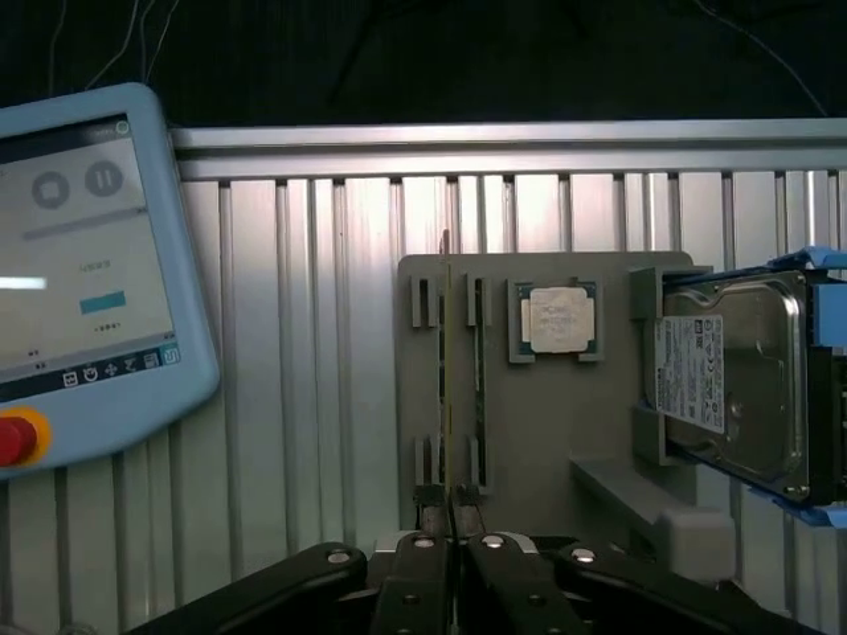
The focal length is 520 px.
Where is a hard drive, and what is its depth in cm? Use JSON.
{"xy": [735, 377], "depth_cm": 25.6}
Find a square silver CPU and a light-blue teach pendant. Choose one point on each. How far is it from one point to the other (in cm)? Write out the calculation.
Square silver CPU: pixel (556, 322), depth: about 34.7 cm
Light-blue teach pendant: pixel (80, 253), depth: about 32.9 cm
Offset in the image plane: about 31.1 cm
Depth offset = 34.7 - 32.9 = 1.8 cm
Total distance = sqrt(offset in the image plane^2 + depth offset^2) = sqrt(31.1^2 + 1.8^2) = 31.2 cm
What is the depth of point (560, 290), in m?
0.347
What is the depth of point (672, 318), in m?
0.315
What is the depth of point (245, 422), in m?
0.360
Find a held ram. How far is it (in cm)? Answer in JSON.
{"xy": [450, 384], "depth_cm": 35.7}
